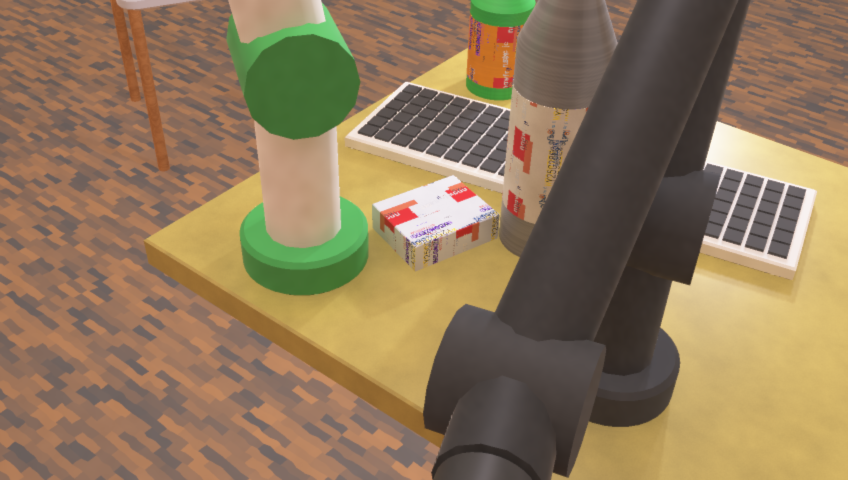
Could you estimate how far the box at (434, 222) is from the camera (mm)? A rough figure will do.
=> 753
Checking: how far is the point at (587, 285) from my camera right now (mm)? A rough figure will do.
=> 456
At what distance from the camera does the point at (440, 353) appear (mm)? A rough figure will do.
=> 446
So how far away from us is the point at (755, 298) in this picture (mm)? A rough figure will do.
=> 727
What depth would a depth sensor at the camera report for the point at (319, 193) (mm)? A rough figure will do.
=> 684
Measured from the camera, is the point at (654, 427) farther than the point at (391, 106)? (Y/N)
=> N
What's the camera depth reading for the point at (658, 181) (mm)? A rough figure will do.
=> 486
